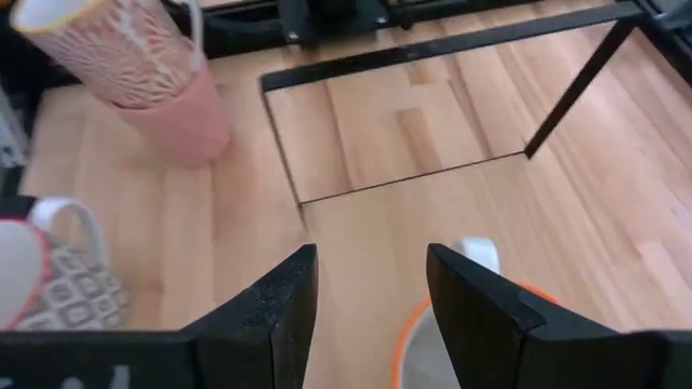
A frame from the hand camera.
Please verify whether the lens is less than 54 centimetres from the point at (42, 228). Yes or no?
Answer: Yes.
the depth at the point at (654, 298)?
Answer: About 28.5 centimetres.
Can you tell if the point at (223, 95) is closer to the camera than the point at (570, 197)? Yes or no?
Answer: No.
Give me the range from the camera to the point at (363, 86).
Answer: About 40.3 centimetres.
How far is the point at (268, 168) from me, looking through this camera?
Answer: About 35.9 centimetres.
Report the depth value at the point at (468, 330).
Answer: About 7.8 centimetres.
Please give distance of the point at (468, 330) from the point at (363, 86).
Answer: About 36.0 centimetres.
